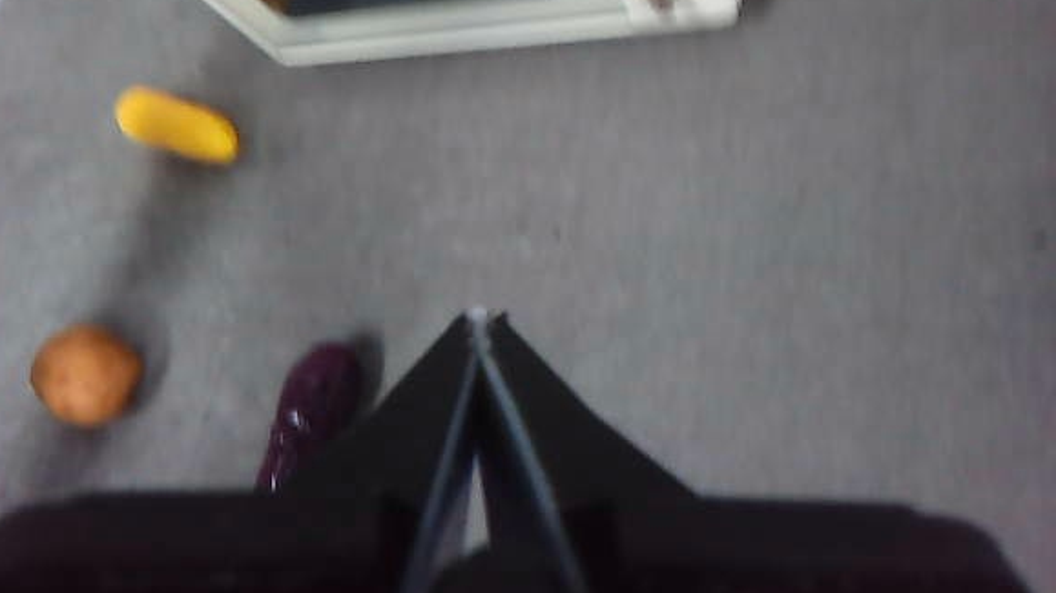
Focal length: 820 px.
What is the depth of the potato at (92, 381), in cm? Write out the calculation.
True span ≈ 7.5 cm
Edge pixels: (41, 346), (127, 404)
Apparent span = √((127 − 41)² + (404 − 346)²) = 104 px
Distance from the camera = focal length × true span ÷ apparent span = 820 × 7.5 ÷ 104 = 59.1 cm
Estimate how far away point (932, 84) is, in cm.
44.9
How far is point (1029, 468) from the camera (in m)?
0.359
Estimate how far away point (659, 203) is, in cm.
49.0
